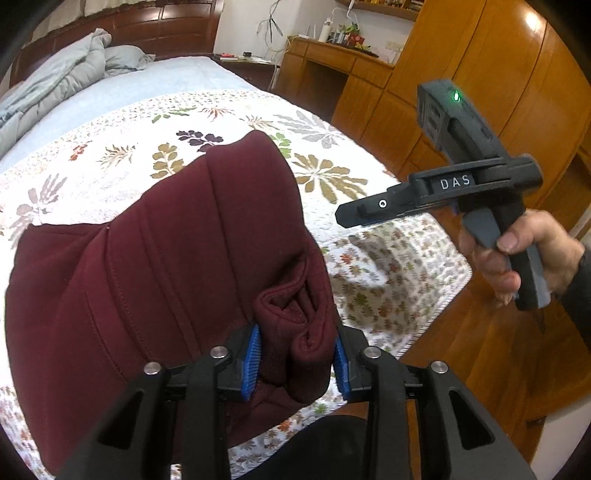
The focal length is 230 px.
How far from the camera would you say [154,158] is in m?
0.288

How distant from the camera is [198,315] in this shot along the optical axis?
9.6 cm

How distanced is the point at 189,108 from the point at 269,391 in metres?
0.576

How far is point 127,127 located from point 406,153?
1.345 metres

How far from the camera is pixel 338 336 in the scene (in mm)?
90

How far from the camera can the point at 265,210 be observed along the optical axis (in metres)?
0.099

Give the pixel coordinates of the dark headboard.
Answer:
[147, 22]

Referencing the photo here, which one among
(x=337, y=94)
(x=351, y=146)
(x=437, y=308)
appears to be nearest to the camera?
(x=437, y=308)

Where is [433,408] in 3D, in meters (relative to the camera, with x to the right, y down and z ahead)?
(0.043, 0.049, 0.048)

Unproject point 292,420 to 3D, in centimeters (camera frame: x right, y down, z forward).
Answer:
(-0.2, 14.3, 15.5)

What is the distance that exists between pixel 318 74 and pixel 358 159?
153.4 centimetres

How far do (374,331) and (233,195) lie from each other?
0.188 metres

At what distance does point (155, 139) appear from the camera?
32.0cm

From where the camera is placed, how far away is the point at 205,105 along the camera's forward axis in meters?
0.447

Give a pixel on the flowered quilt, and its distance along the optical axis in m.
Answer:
[110, 166], 0.259 m

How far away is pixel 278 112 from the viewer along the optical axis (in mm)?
496

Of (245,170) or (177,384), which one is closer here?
(177,384)

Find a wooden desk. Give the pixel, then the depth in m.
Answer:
(332,62), 1.227 m

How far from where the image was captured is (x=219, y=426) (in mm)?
45

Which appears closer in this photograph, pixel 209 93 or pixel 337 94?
pixel 209 93

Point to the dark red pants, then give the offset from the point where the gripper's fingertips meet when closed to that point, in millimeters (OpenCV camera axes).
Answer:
(166, 277), offset (-56, -23, -42)

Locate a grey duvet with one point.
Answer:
[55, 81]
